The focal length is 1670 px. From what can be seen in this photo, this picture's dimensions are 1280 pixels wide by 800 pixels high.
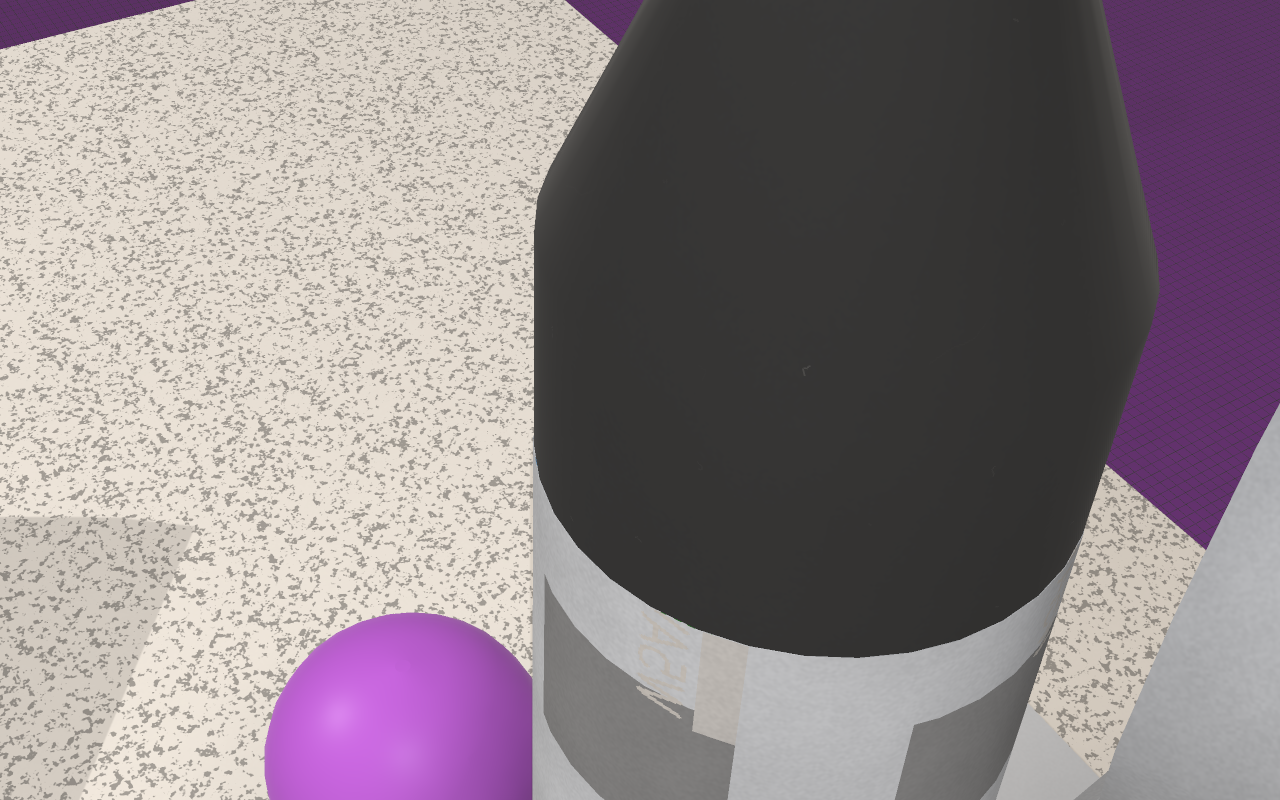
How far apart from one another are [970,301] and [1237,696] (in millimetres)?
70

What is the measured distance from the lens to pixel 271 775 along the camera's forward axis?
0.319 m

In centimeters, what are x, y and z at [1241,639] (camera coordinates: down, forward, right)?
(2.9, 20.4, 7.3)

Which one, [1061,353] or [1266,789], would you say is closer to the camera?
[1061,353]

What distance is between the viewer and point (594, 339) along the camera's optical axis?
0.187 meters

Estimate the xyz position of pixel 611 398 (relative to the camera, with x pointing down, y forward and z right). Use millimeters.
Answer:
(0, 189, -3)

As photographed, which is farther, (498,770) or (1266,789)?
(498,770)

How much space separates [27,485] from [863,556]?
11.59 inches

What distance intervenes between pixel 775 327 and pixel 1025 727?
233 mm

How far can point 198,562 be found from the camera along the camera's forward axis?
0.406m

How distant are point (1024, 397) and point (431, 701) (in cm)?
16.3

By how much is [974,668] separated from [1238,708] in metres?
0.032

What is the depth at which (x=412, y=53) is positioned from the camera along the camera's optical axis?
581 mm

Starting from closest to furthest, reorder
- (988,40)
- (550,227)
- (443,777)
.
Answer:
(988,40), (550,227), (443,777)

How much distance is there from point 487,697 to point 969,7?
0.623 ft

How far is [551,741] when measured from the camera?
250mm

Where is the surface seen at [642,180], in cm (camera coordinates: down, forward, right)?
(-2.4, 18.0, 0.0)

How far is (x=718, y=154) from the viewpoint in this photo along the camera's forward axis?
6.80 inches

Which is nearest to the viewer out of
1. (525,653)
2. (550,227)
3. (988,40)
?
(988,40)

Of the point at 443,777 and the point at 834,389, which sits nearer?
the point at 834,389

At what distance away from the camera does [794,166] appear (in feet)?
0.554

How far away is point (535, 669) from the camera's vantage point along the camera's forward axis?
25.3cm

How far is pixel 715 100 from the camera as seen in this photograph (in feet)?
0.564
